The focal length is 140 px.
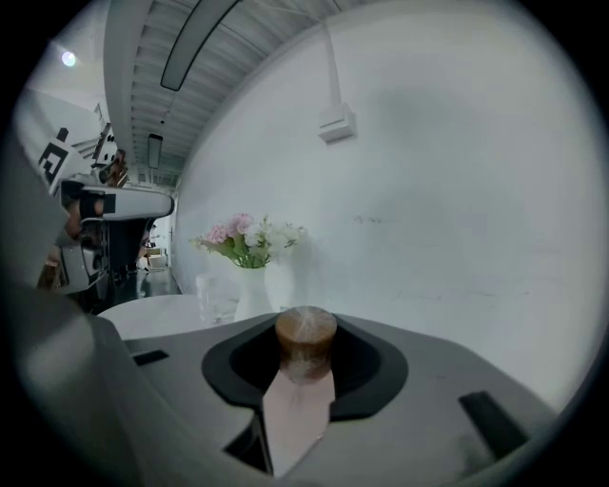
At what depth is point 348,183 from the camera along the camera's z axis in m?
0.327

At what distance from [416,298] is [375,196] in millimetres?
233

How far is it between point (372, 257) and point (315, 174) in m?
0.268

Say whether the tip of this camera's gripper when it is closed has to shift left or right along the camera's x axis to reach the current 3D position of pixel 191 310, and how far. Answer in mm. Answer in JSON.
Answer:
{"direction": "left", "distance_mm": 404}

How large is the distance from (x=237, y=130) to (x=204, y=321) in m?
1.020

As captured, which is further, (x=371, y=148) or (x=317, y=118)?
(x=317, y=118)

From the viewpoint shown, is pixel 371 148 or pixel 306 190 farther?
pixel 306 190

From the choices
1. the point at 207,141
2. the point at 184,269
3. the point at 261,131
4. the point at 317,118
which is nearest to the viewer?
the point at 317,118

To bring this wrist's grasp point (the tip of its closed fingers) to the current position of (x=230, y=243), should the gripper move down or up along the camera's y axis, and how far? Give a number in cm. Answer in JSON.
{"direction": "up", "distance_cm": 4.6}

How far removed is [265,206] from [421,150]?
48.7cm

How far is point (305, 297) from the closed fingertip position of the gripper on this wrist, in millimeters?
311

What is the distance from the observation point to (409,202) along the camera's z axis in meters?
0.249

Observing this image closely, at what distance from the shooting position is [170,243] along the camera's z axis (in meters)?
2.675

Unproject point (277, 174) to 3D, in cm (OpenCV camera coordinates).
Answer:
(-9.7, -23.4, 47.7)

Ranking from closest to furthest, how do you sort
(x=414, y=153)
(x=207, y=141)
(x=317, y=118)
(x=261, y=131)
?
(x=414, y=153)
(x=317, y=118)
(x=261, y=131)
(x=207, y=141)

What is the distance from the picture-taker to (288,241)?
309mm

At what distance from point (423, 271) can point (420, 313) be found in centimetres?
8.9

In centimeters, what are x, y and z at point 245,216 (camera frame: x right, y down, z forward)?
(-12.8, -5.2, 29.6)

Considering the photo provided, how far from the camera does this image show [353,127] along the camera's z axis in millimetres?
305

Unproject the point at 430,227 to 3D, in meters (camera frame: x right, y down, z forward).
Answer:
(0.245, -0.025, 0.225)

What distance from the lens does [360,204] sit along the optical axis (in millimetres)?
311

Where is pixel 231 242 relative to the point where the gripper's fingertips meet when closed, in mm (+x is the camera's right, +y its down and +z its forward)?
(-137, -50, 158)

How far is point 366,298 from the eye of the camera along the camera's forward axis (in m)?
0.297

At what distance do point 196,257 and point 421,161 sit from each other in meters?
1.587

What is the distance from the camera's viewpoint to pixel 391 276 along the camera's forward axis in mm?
269

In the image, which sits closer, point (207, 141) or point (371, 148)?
point (371, 148)

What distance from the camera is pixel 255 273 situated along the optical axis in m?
0.292
